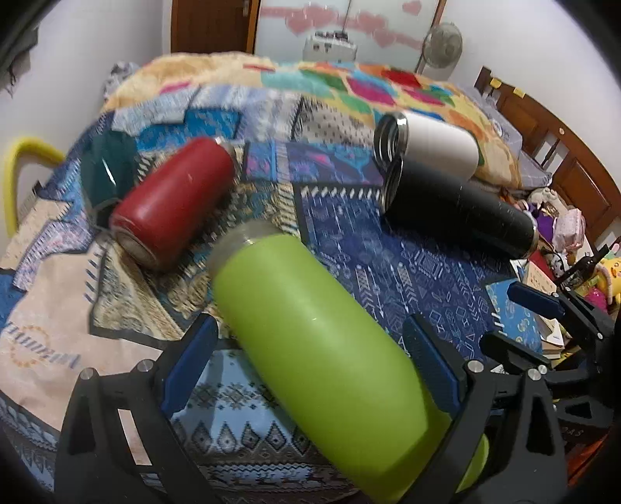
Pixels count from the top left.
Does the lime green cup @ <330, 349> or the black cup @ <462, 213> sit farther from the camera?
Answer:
the black cup
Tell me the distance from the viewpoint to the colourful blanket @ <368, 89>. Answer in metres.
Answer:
0.619m
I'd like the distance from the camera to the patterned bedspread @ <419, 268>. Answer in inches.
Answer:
7.7in
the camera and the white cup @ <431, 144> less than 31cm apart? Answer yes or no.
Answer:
yes
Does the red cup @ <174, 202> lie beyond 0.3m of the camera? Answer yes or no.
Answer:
no
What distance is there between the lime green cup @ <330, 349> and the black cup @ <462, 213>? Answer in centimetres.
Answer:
18.2cm
